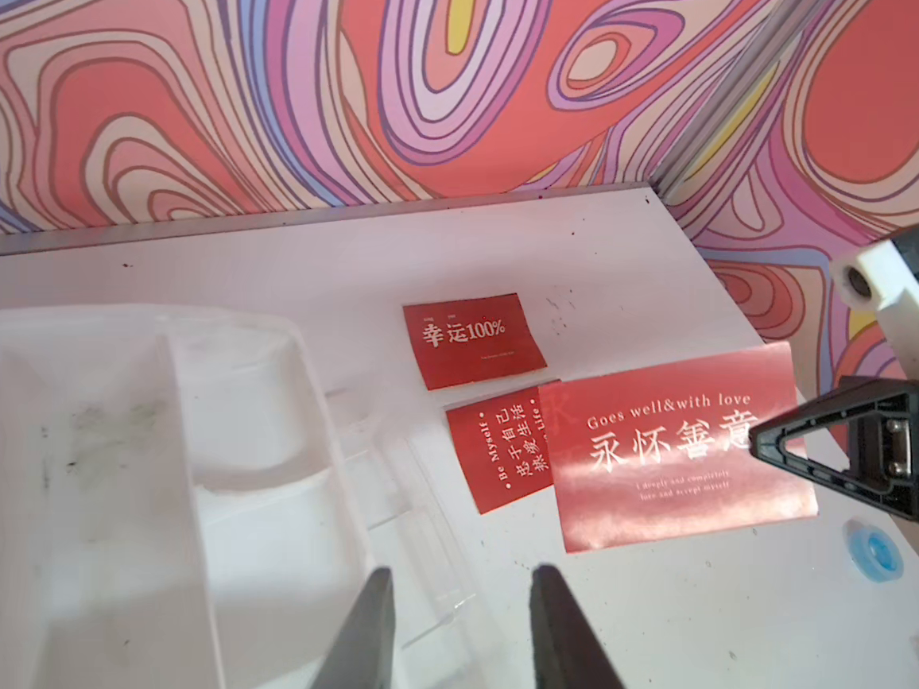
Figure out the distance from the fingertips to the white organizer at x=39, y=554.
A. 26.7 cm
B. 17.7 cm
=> B
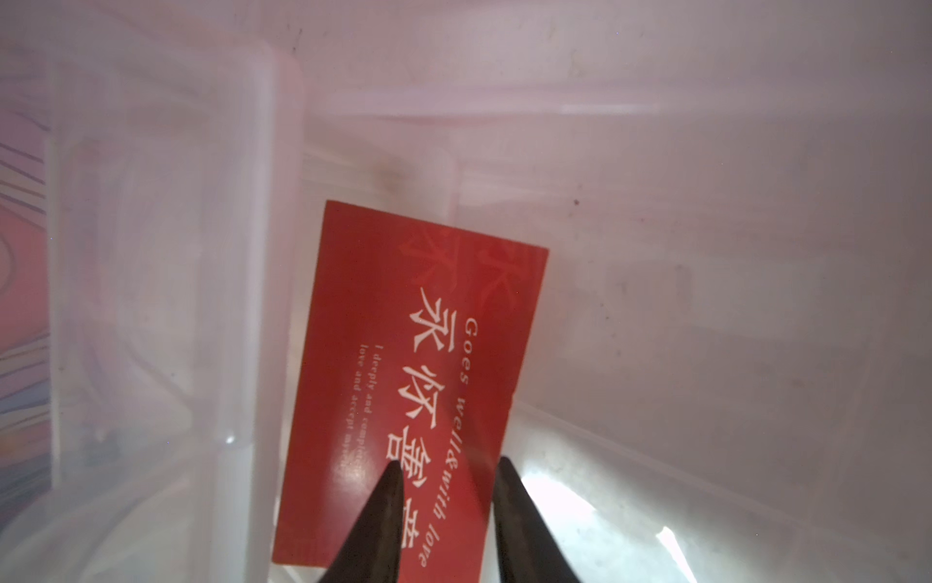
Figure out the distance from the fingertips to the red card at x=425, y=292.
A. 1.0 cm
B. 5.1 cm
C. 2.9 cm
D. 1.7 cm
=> B
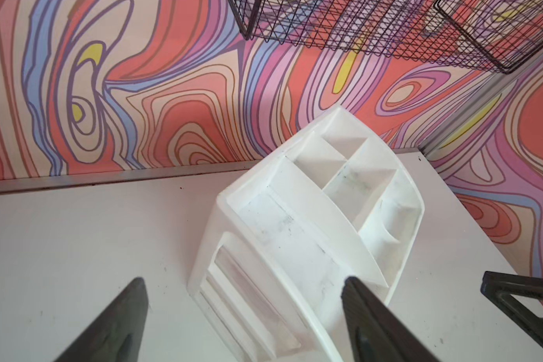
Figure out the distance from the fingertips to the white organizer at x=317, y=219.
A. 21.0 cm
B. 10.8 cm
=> A
